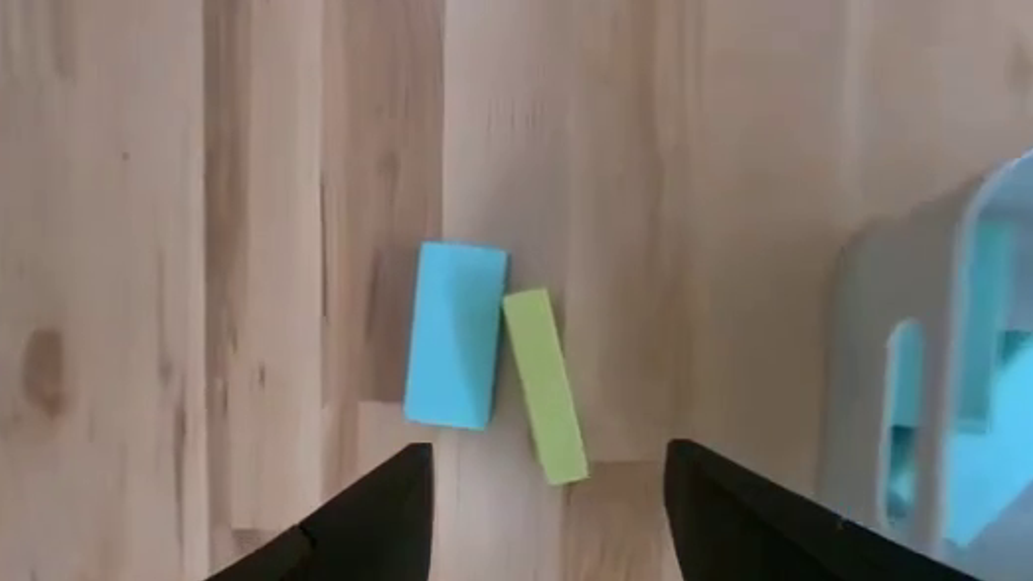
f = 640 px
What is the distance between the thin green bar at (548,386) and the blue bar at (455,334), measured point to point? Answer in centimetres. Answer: around 3.7 centimetres
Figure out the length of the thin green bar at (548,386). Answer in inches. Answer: around 2.4 inches
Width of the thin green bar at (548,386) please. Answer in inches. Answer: around 0.6 inches
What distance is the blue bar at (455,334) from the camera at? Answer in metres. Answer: around 0.215 metres
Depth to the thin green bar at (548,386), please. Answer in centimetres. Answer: around 20.1 centimetres
